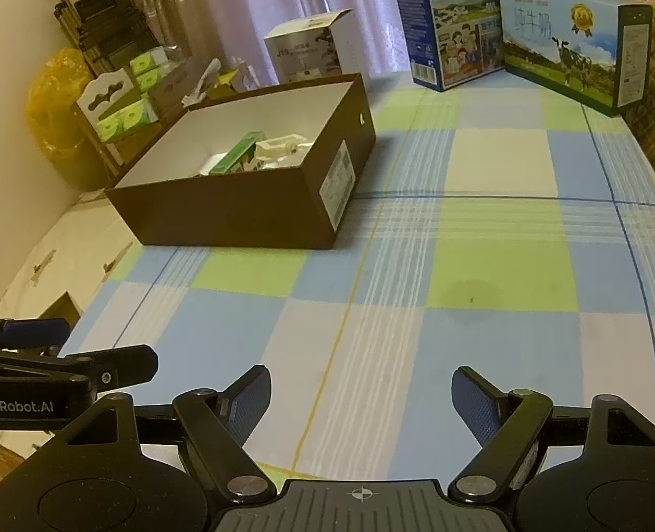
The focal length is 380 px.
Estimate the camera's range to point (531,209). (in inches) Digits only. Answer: 16
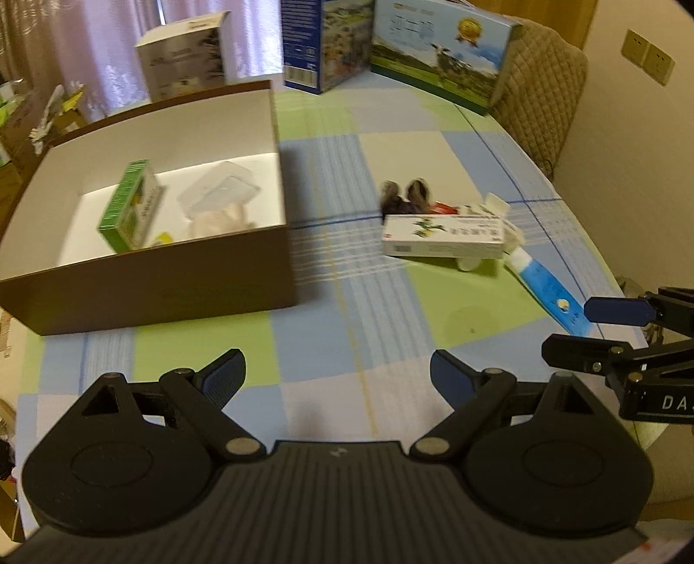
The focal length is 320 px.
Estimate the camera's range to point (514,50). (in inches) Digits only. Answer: 18
